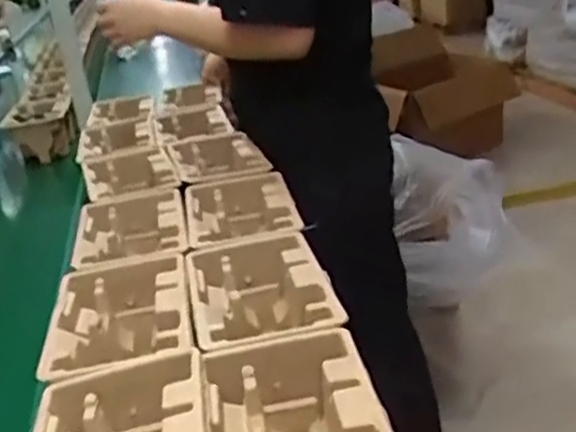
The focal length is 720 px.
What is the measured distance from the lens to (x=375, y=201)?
1254 millimetres

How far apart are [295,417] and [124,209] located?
464mm

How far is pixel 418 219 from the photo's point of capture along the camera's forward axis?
5.054ft

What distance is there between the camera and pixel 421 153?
1.512 meters

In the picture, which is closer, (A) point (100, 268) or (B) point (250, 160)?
(A) point (100, 268)

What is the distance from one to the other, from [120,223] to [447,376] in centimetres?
97.9

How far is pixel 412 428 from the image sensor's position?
1.703 m

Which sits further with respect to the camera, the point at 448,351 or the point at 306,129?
the point at 448,351

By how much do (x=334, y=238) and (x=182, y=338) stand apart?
2.365 feet

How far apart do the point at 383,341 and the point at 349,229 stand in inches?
14.59

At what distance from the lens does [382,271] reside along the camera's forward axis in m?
1.449

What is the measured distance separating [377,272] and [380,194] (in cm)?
26.3

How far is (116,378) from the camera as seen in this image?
65.5 centimetres

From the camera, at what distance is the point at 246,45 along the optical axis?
98.3 centimetres

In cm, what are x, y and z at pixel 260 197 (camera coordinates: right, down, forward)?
(-3.8, -2.6, 99.9)

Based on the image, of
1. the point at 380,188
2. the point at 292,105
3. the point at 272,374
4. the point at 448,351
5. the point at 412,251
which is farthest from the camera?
the point at 448,351

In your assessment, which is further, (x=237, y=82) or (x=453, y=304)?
(x=453, y=304)

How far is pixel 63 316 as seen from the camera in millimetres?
762

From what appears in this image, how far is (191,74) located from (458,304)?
1.392 metres

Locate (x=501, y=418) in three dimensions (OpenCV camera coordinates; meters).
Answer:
(0.538, 0.511, 1.802)

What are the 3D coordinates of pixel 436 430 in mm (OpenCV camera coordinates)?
(360, 520, 1733)

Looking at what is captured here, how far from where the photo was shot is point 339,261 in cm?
142.7

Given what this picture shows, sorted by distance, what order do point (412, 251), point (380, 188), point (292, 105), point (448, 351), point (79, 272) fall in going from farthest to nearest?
point (448, 351) > point (412, 251) > point (380, 188) > point (292, 105) > point (79, 272)
